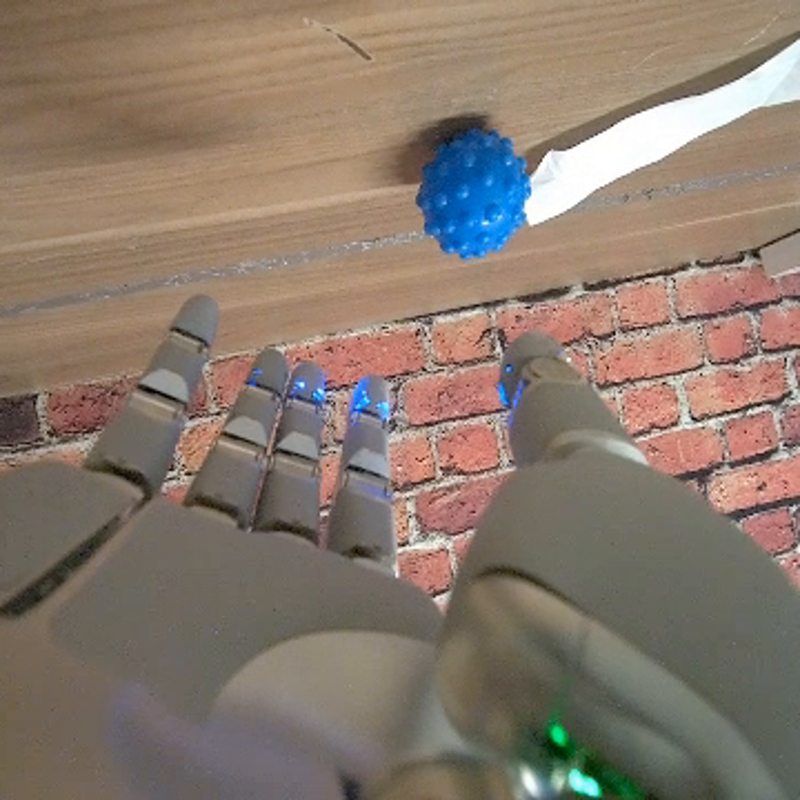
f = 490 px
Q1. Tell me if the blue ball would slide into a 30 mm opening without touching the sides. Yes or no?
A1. No.

